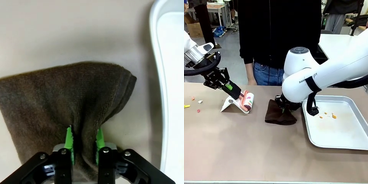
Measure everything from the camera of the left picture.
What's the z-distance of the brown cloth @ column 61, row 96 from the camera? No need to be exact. 0.14 m
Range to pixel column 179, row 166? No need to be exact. 0.17 m
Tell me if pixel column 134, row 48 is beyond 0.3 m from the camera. no
